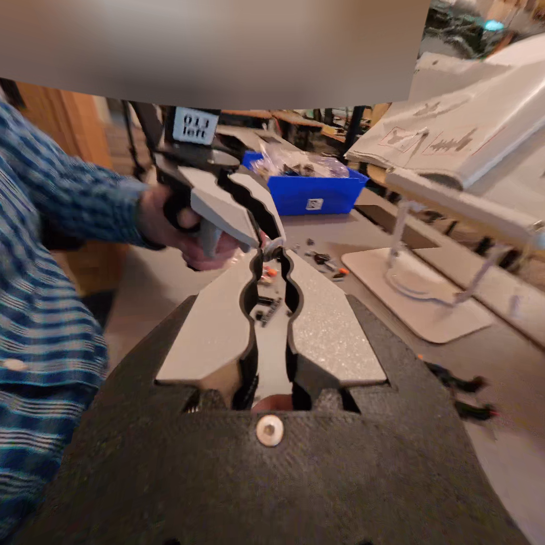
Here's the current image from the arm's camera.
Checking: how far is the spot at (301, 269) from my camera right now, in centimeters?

11.0 centimeters, roughly.

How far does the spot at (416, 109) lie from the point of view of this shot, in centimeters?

39.5 centimeters, roughly.

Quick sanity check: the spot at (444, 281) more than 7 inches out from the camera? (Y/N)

Y

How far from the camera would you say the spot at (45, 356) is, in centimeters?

It's roughly 17.4 centimeters from the lens.

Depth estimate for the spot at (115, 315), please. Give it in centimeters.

Around 29.6 centimeters.

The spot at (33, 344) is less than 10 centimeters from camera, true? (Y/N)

N

